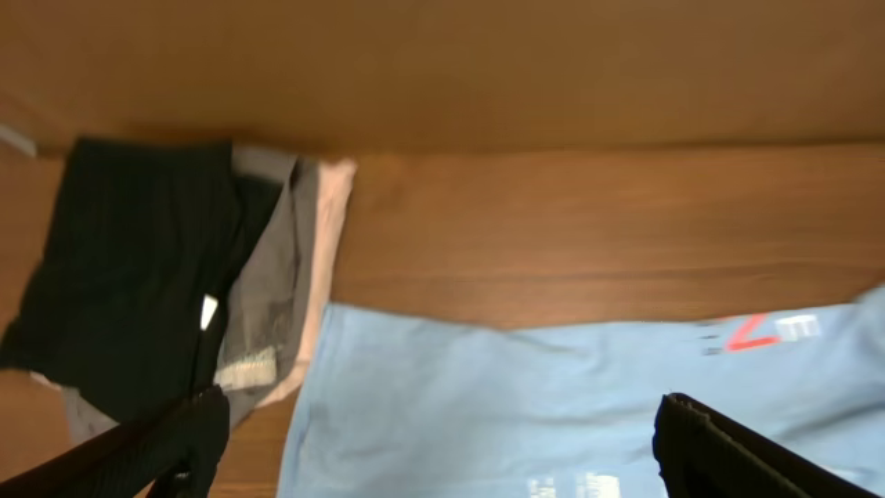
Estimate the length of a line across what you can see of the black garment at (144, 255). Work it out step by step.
True size ~ 23.6 cm
Edge pixels: (91, 403), (184, 147)
Size in pixels = sqrt((184 - 91)**2 + (403 - 147)**2) = 272 px
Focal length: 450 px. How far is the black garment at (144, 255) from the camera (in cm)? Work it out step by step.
Depth = focal length * true size / size in pixels = 450 * 23.6 / 272 = 39.0 cm
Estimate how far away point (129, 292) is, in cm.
38.3
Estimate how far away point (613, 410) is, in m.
0.463
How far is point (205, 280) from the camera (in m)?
0.381
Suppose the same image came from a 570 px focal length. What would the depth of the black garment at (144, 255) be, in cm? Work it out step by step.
Depth = focal length * true size / size in pixels = 570 * 23.6 / 272 = 49.5 cm
